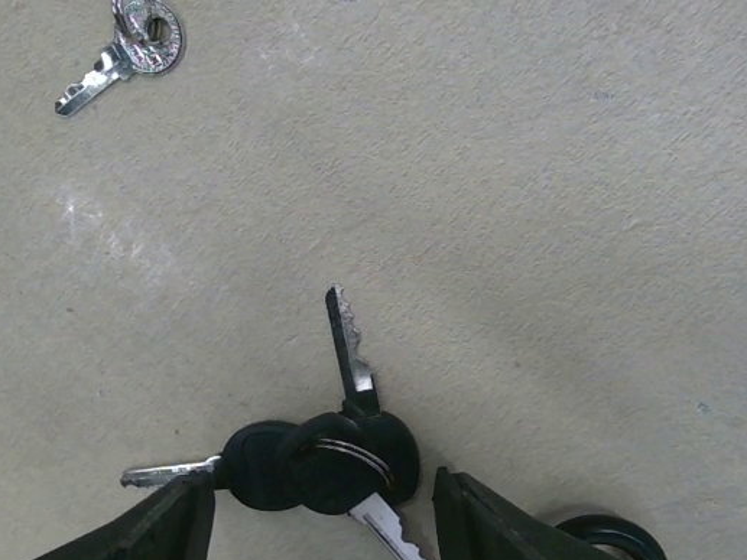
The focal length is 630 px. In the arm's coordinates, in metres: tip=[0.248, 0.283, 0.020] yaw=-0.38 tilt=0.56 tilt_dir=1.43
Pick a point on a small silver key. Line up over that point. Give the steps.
Small silver key: pixel (373, 513)
Going straight down, the gripper lands at: (324, 465)
Error right in the picture ≈ 0.011 m
Error up in the picture ≈ -0.015 m
Picture right, in the arm's axes = (cos(yaw), sin(yaw)) = (cos(-0.38), sin(-0.38)) = (0.929, -0.371)
Picture up, in the arm's axes = (-sin(yaw), cos(yaw)) = (0.371, 0.929)
Move = error right × picture right + error up × picture up = 0.011 × (0.929, -0.371) + (-0.015) × (0.371, 0.929) = (0.005, -0.018) m
Goal = tip + move = (0.248, 0.283) + (0.005, -0.018) = (0.253, 0.265) m
Distance to move = √(0.005² + (-0.018)²) = 0.019 m
Lined up to begin with (within 0.02 m)? 0.019 < 0.02, so yes
